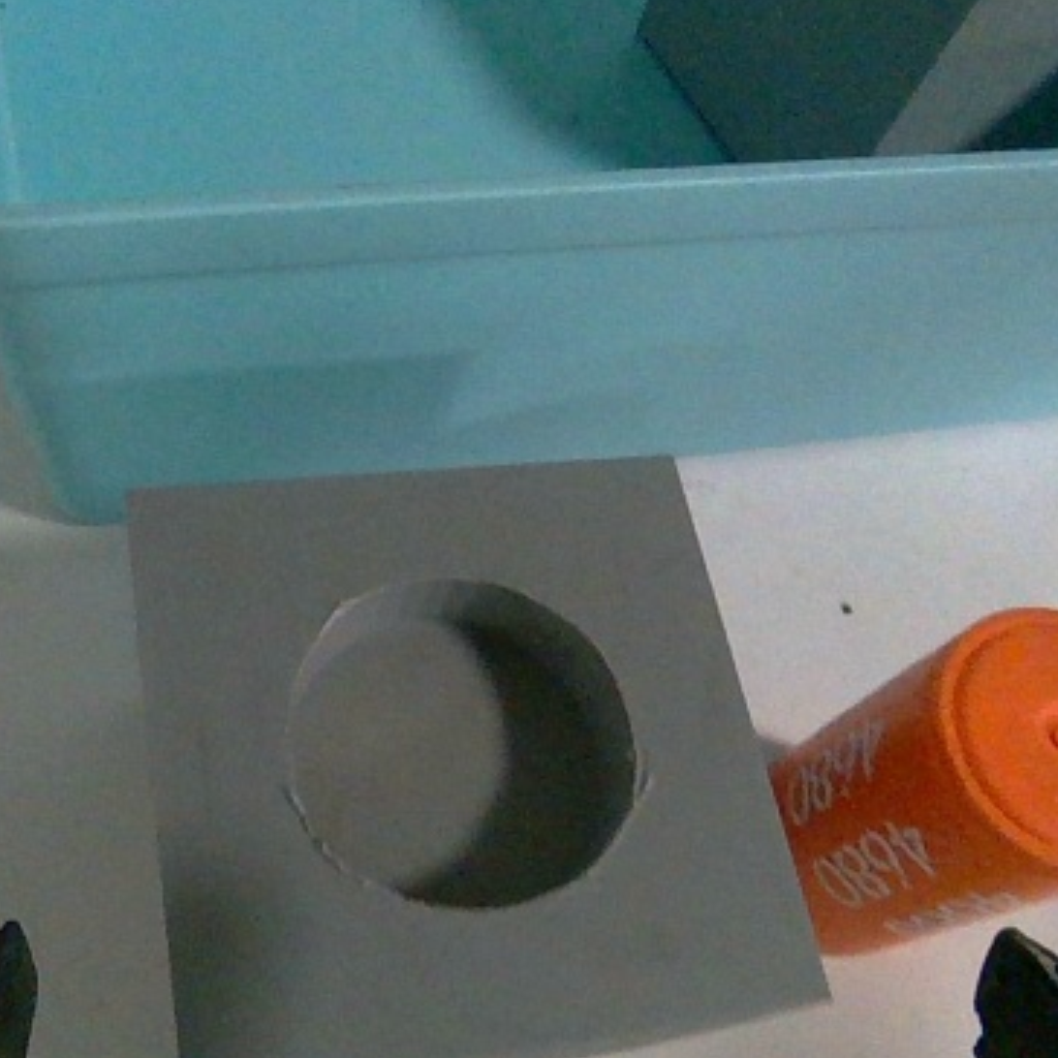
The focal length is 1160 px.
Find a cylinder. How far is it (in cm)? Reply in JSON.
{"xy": [1021, 768], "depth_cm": 17.8}
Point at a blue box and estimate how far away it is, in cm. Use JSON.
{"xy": [329, 228], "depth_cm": 17.7}
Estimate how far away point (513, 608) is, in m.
0.178
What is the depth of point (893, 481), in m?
0.295
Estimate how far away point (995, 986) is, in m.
0.098
